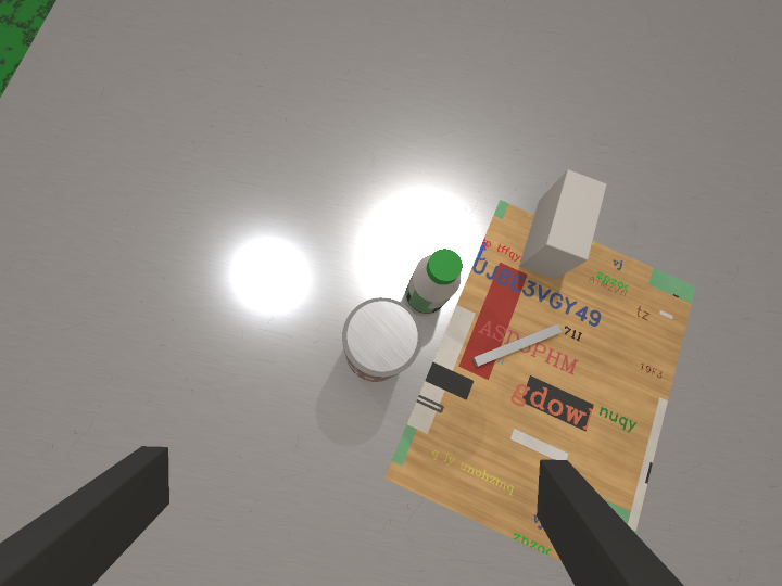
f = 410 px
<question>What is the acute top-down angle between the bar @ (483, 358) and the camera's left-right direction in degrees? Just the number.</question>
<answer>21</answer>
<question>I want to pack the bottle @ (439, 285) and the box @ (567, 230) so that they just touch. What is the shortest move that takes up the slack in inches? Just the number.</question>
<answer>3.9</answer>
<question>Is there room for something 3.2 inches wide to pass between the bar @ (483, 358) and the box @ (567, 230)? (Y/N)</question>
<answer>N</answer>
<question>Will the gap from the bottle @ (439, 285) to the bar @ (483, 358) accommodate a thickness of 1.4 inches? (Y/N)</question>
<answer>Y</answer>
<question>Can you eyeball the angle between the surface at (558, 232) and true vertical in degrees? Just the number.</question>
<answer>90</answer>
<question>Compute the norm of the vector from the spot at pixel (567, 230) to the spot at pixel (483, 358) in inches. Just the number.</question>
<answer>6.4</answer>
